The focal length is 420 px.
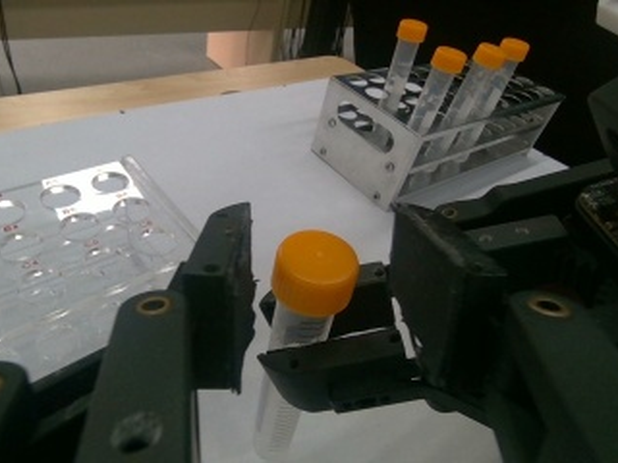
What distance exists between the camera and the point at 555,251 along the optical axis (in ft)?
0.400

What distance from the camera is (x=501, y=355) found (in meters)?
0.071

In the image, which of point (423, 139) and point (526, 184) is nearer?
point (526, 184)

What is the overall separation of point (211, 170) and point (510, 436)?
0.310 metres

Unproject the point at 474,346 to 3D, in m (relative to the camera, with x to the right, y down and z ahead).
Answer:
(0.029, 0.020, 0.076)

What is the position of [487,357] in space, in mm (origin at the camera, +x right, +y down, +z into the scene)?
(31, 22, 76)

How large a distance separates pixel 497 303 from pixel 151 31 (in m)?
1.642

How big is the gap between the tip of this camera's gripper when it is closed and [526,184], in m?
0.073

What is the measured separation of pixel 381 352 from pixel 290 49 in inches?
73.54

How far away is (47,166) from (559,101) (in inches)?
18.79

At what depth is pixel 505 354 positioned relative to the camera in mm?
70

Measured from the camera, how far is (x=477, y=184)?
421mm

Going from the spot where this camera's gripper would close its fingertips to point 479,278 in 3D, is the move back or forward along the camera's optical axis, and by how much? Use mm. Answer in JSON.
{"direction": "back", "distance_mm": 42}

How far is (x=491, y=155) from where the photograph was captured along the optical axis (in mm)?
424

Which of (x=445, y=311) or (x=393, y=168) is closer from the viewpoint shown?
(x=445, y=311)

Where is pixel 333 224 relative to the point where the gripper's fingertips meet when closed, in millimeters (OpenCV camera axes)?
(16, -12, 213)

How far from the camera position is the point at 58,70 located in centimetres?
180.6

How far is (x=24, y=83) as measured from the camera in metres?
1.663

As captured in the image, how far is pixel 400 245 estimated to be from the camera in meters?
0.100

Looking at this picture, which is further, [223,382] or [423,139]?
[423,139]

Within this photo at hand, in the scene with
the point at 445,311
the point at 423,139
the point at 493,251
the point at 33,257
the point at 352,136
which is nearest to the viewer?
the point at 445,311

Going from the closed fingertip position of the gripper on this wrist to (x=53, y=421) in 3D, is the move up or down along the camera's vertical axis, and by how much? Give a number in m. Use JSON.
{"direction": "down", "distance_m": 0.022}

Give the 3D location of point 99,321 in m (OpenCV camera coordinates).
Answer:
(-0.088, 0.038, 0.169)

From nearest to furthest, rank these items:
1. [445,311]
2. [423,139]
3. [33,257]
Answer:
[445,311] < [33,257] < [423,139]

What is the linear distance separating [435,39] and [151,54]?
1.551 meters

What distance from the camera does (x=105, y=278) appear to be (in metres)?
0.160

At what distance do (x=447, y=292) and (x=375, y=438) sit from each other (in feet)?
0.532
